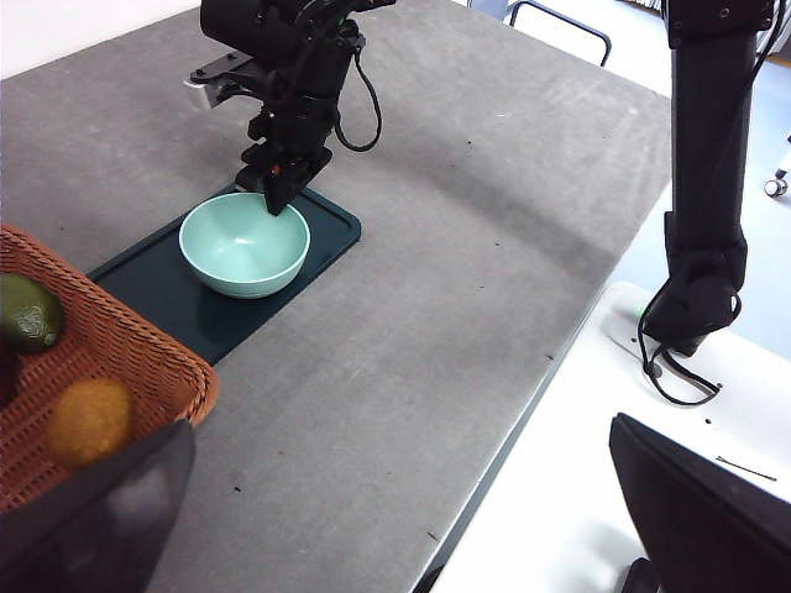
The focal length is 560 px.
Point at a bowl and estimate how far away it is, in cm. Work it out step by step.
Pixel: (244, 242)
Edges: (182, 221), (301, 266)
Size in pixels = √((301 − 182)² + (266 − 221)²) = 127 px
Physical size ≈ 12.6 cm
Depth = focal length × physical size / size in pixels = 560 × 12.6 / 127 = 55.6 cm
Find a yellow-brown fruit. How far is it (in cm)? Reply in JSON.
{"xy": [90, 421], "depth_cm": 41.2}
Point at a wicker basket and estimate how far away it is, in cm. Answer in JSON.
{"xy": [150, 358], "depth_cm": 46.2}
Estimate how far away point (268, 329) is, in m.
0.548
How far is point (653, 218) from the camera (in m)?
0.744
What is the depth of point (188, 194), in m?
0.653
